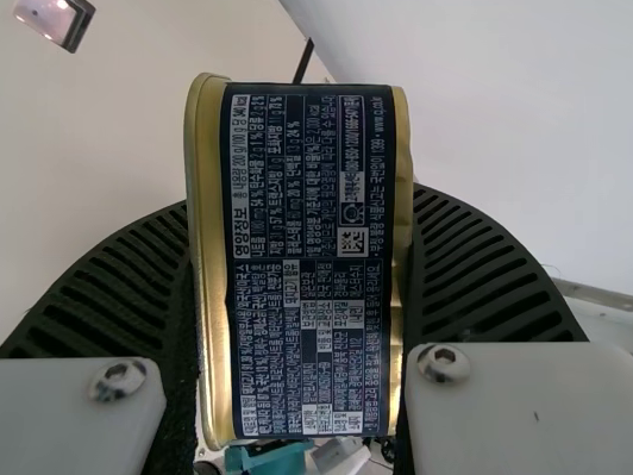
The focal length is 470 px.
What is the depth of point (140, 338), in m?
0.08
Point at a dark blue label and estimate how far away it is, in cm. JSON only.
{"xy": [307, 155], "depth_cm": 9.8}
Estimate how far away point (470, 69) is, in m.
0.78
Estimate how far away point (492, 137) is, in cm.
95.4
